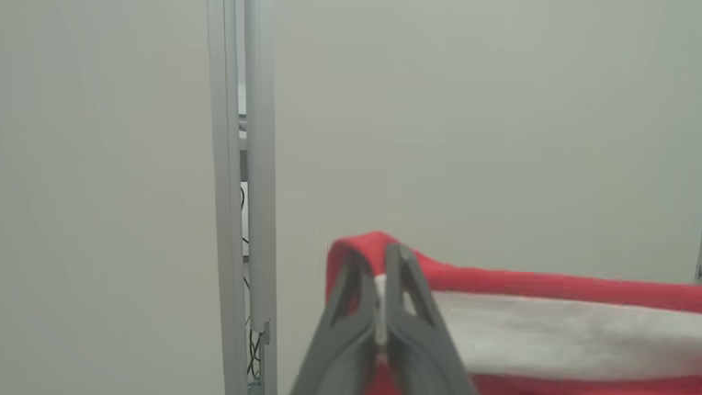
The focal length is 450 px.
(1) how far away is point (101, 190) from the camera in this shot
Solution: 54.8 cm, roughly.
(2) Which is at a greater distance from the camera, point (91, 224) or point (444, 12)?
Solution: That's point (444, 12).
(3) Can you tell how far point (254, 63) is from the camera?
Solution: It's roughly 60.1 cm from the lens.
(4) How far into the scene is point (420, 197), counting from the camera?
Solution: Approximately 71.7 cm.
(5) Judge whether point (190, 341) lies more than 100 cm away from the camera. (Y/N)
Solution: N
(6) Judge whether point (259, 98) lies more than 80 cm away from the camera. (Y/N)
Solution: N
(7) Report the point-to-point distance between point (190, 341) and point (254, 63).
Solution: It's about 37.5 cm.
